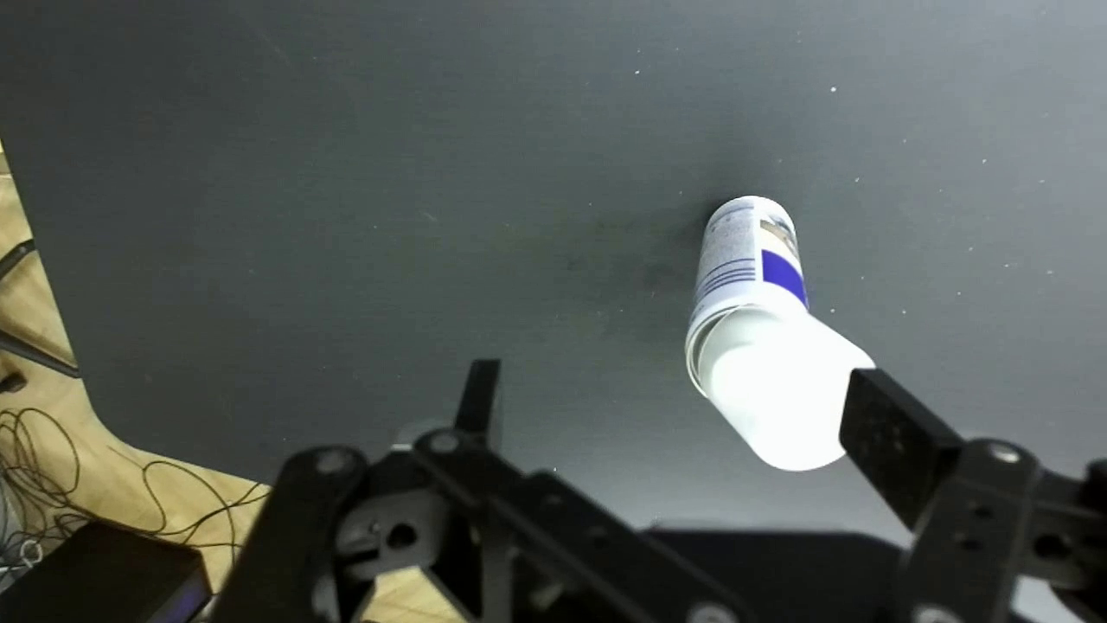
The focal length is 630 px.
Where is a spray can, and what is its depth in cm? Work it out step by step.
Position in the image: (771, 360)
Opposite edges: (692, 382), (809, 314)
Apparent span = sqrt((809 - 692)^2 + (382 - 314)^2) = 135 px
Physical span: about 6.1 cm
Distance = focal length * physical span / apparent span = 630 * 6.1 / 135 = 28.5 cm
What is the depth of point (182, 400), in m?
0.690
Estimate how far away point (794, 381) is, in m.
0.259
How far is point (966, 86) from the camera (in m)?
0.374
